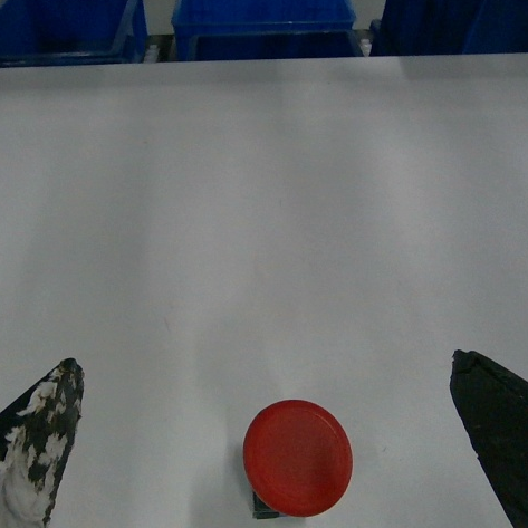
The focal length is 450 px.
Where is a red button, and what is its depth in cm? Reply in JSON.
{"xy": [297, 457], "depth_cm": 15.9}
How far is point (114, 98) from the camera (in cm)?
39.2
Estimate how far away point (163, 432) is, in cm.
23.3
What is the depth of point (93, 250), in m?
0.300
